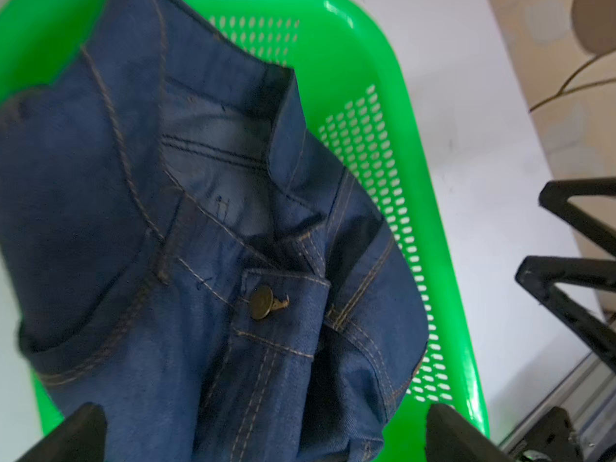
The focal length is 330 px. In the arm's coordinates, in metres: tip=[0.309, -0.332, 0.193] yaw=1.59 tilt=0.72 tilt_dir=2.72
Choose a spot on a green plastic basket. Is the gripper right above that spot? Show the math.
Green plastic basket: pixel (291, 22)
Spot straight below the gripper: (199, 360)
Offset right in the picture ≈ 0.068 m
Offset up in the picture ≈ 0.238 m
Picture right, in the arm's axes = (cos(yaw), sin(yaw)) = (cos(1.59), sin(1.59)) = (-0.019, 1.000)
Picture up, in the arm's axes = (-sin(yaw), cos(yaw)) = (-1.000, -0.019)
Move = offset right · picture right + offset up · picture up = 0.068 · (-0.019, 1.000) + 0.238 · (-1.000, -0.019) = (-0.239, 0.063) m
Target = tip + move = (0.309, -0.332) + (-0.239, 0.063) = (0.070, -0.269) m
Distance to move = √((-0.239)² + 0.063²) = 0.247 m
Lined up (within 0.02 m)? 0.247 ≥ 0.02, so no
